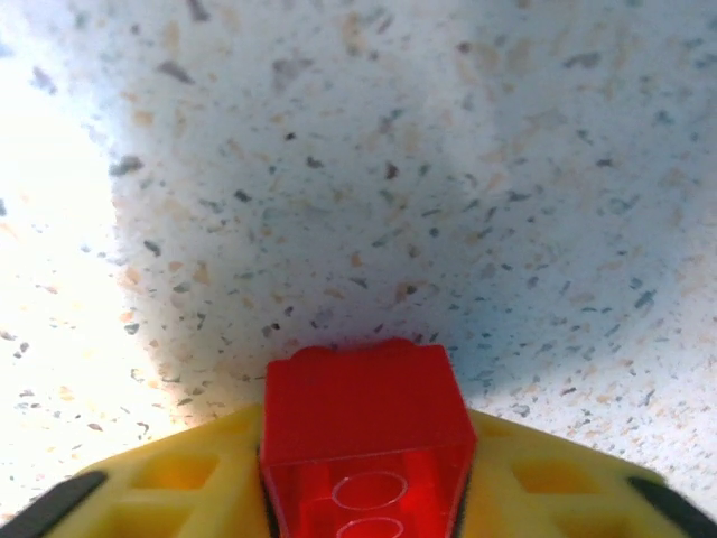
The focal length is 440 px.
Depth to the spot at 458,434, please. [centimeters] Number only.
6.8
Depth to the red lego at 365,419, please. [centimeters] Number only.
7.0
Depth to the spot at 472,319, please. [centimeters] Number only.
8.4
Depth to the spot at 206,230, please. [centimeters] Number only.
6.4
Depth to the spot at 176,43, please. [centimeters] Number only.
4.9
